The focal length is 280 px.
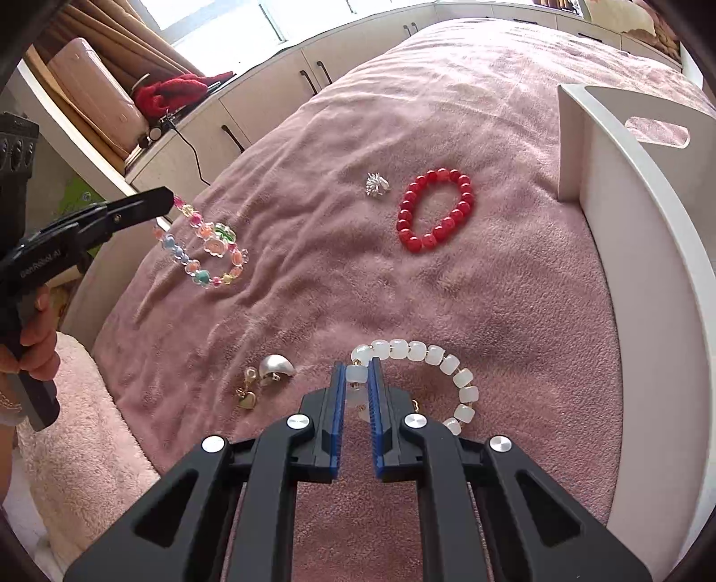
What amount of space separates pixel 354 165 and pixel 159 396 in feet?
0.969

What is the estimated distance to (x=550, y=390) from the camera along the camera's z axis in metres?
0.112

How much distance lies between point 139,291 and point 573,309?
44.5cm

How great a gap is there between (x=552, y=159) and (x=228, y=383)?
32.4cm

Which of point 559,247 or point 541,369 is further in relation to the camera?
point 559,247

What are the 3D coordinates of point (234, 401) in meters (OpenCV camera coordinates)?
(-0.092, 0.078, 0.181)

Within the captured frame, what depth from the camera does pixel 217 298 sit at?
9.11 inches

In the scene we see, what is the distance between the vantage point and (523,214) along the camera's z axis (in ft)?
0.520

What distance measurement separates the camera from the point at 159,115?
57.5cm

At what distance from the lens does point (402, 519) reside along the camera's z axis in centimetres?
10.7

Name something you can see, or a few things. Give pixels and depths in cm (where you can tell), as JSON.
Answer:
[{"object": "fluffy pink rug", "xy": [90, 439]}, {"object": "white open tray", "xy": [636, 233]}, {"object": "gold heart charm", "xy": [249, 396], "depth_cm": 17.8}, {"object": "red bead bracelet", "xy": [436, 211]}, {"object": "white bead bracelet", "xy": [448, 363]}, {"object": "small silver brooch", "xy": [376, 185], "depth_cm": 21.2}]

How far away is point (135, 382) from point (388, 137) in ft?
1.252

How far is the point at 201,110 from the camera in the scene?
1.839ft

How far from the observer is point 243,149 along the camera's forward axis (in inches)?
28.54

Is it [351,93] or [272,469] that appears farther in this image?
[351,93]

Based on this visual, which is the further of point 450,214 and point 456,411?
point 450,214

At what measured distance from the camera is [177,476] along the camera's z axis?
0.153 feet

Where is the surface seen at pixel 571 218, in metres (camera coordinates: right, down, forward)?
(0.152, -0.056, 0.146)
